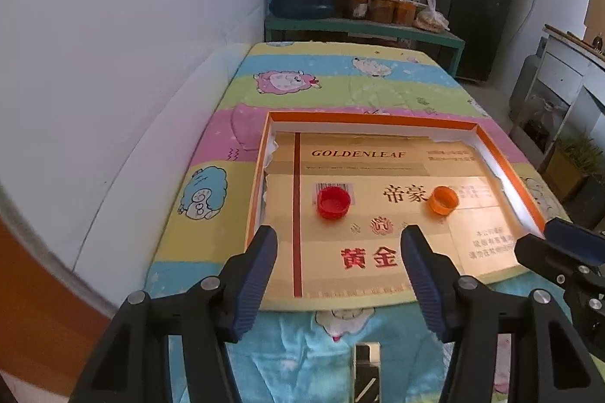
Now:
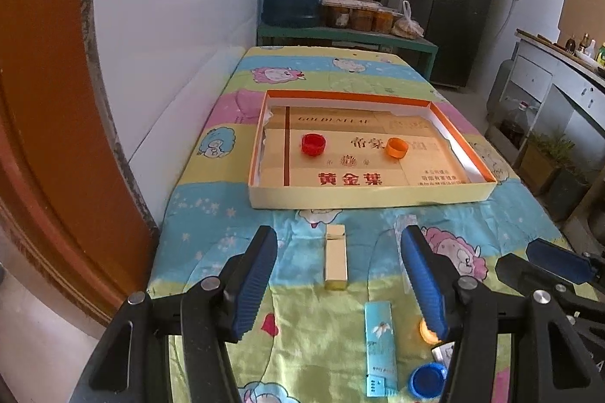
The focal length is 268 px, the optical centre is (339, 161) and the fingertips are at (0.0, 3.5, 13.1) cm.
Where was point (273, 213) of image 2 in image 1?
[280, 320]
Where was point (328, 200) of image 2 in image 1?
[355, 298]
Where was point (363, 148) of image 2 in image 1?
[400, 202]
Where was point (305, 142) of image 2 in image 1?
[322, 198]
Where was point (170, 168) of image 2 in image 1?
[144, 238]
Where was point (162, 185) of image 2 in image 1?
[133, 268]
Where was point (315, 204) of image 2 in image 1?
[337, 303]
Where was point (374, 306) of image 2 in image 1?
out of view
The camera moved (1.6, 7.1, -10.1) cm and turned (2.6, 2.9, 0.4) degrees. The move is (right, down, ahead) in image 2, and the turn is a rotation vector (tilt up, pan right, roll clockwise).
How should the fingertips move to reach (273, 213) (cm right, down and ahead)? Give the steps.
In image 1: (280, 320)
Lens distortion: too large to triangulate
Depth by eye ≈ 26.2 cm
Right of the camera ≈ -6.7 cm
Down from the camera ≈ 5.3 cm
Offset = (right, down, depth) − fingertips = (-6.7, 5.3, 26.2) − (0.0, 3.5, 13.1) = (-6.7, 1.8, 13.1) cm
Is that point where the fingertips would close? no
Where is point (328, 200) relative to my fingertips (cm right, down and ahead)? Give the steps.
In image 1: (355, 298)
Lens distortion: too large to triangulate
Depth by eye ≈ 27.0 cm
Right of the camera = (x − centre x) × depth / focal length = (328 − 339) × 27.0 / 268 = -1.1 cm
Down from the camera = (y − centre y) × depth / focal length = (200 − 161) × 27.0 / 268 = 3.9 cm
Offset = (right, down, depth) − fingertips = (-1.1, 3.9, 27.0) − (0.0, 3.5, 13.1) = (-1.1, 0.4, 13.9) cm
Is that point where the fingertips would close? no
